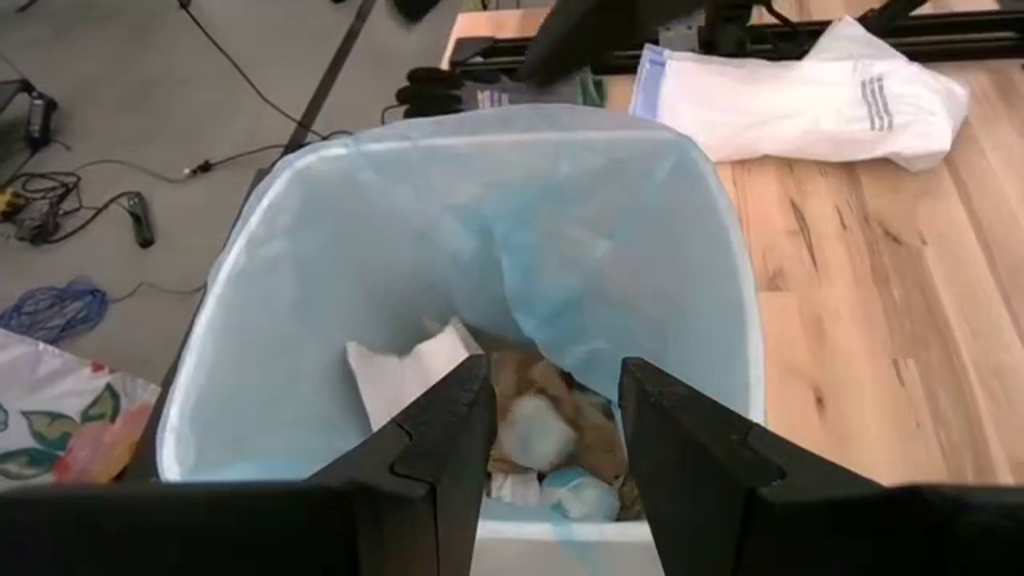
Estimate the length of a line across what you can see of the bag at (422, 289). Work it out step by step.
Actual span: about 23.4 cm
Endpoints: (196, 319), (743, 248)
Span in the image = sqrt((743 - 196)^2 + (319 - 248)^2) = 552 px
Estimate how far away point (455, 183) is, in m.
0.27
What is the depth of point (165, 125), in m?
2.08
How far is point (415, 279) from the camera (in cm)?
32.3
